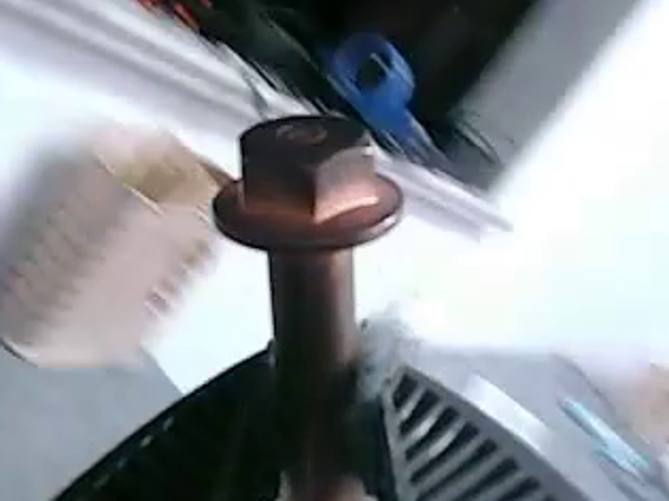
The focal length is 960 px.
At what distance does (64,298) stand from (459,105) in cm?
72.3

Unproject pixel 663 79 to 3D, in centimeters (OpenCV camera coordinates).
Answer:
(51.5, -26.7, 148.9)

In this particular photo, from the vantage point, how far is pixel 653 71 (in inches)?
56.40

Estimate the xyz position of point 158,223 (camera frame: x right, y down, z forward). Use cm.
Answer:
(-13.7, -2.1, 74.5)

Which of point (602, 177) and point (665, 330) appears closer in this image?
point (602, 177)

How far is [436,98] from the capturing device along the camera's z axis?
125.1 centimetres

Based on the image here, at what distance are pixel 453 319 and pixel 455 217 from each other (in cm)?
29.8

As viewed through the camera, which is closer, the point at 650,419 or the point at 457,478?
the point at 457,478

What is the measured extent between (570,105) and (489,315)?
0.47 m

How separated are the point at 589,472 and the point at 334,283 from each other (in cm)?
152.8

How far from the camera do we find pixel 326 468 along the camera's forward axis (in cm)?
12.9

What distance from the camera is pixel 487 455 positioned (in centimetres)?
10.8

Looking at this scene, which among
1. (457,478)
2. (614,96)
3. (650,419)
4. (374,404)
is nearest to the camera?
(457,478)

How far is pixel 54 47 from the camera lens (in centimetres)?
67.0

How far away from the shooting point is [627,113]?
147.1cm

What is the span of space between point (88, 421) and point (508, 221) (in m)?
0.85

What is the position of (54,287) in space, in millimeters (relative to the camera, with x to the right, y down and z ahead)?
(-214, 28, 734)

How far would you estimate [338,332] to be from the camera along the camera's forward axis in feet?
0.40

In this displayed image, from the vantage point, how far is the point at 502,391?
64.34 inches

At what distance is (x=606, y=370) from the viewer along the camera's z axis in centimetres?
220.4

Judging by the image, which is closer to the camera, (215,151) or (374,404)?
(374,404)

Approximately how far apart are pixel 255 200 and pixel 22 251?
2.240ft

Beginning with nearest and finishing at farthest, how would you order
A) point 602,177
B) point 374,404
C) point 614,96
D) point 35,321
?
point 374,404
point 35,321
point 614,96
point 602,177
